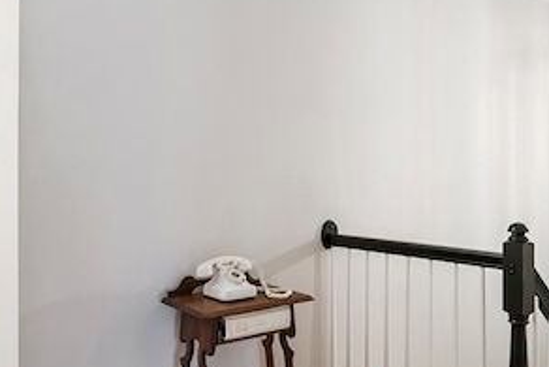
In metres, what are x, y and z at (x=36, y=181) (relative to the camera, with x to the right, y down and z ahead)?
(-0.82, -0.01, 2.07)

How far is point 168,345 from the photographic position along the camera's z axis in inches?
93.1

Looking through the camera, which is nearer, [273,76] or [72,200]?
[72,200]

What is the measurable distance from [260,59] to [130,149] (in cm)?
75

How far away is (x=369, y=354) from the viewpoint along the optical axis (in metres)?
2.83

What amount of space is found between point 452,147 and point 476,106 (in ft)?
1.16

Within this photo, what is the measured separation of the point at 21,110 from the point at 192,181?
71cm

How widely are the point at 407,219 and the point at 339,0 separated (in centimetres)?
120

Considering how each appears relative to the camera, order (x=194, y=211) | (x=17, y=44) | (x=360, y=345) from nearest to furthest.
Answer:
(x=17, y=44)
(x=194, y=211)
(x=360, y=345)

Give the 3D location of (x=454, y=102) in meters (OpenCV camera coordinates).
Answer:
(1.05, -0.47, 3.55)

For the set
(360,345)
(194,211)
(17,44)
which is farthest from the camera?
(360,345)

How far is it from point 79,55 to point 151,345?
112 cm

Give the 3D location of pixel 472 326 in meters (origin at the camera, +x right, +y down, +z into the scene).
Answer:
(1.16, 0.84, 3.54)

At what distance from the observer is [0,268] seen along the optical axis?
88.5 inches

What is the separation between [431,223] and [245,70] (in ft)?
4.86

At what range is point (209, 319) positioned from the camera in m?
2.13

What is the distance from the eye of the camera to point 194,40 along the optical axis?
246cm

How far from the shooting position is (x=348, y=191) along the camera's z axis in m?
3.01

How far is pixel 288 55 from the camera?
2776 mm

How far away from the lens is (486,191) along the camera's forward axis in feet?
12.4

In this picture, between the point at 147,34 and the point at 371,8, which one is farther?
the point at 371,8

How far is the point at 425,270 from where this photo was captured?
10.9 feet

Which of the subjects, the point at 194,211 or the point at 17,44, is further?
the point at 194,211
